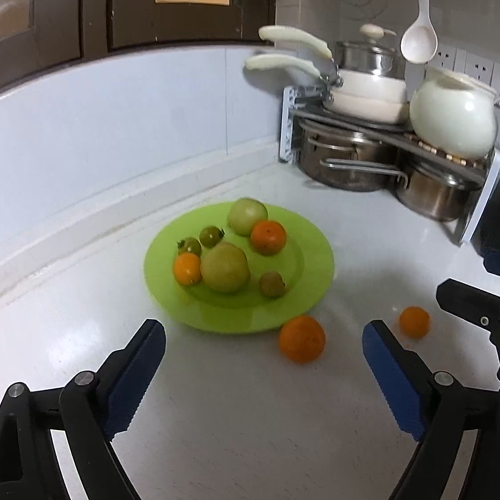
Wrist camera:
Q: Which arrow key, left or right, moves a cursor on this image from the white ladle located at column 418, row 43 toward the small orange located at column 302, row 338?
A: left
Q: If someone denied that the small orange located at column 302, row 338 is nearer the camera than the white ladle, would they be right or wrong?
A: wrong
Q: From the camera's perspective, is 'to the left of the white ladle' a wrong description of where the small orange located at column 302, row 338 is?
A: no
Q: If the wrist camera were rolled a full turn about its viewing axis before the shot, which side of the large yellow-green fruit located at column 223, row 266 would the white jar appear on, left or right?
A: right
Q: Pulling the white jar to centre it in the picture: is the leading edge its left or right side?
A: left
